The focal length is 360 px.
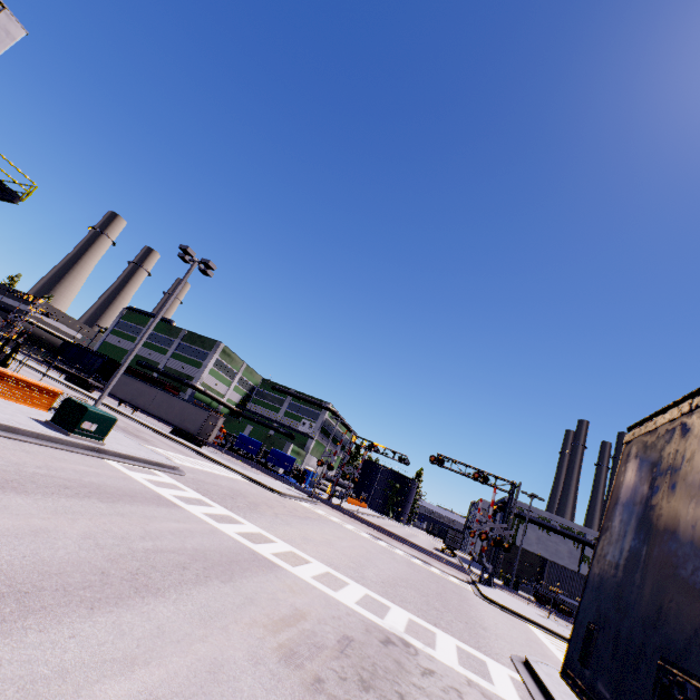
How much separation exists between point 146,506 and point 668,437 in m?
11.1

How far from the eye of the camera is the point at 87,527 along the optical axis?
6676 mm

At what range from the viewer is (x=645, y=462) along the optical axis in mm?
3691

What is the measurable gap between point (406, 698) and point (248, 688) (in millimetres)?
3083

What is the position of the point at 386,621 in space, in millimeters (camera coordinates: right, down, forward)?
(936, 7122, 9239)

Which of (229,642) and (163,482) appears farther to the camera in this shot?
(163,482)

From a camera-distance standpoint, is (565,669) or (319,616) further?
(319,616)

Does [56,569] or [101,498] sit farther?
[101,498]

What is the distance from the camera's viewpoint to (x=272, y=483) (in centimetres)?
3230

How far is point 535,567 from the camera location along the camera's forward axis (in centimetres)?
4827

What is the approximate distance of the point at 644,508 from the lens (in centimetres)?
334

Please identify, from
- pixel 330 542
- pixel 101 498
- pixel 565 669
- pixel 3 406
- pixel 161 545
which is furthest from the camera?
pixel 330 542

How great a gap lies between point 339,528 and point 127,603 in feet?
69.5

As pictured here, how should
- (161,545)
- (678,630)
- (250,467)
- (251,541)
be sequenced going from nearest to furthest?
(678,630) < (161,545) < (251,541) < (250,467)

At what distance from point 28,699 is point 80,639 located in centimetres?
98

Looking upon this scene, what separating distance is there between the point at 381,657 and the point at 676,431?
684 centimetres

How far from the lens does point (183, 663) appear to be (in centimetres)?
423

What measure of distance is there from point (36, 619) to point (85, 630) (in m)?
0.51

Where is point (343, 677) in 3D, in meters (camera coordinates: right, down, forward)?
(-0.10, 5.18, 5.58)

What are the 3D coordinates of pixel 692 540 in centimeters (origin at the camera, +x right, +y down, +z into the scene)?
(246, 138, 254)

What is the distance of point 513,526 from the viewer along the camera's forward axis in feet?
166

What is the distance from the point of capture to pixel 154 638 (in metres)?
4.45

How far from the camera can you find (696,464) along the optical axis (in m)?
2.86
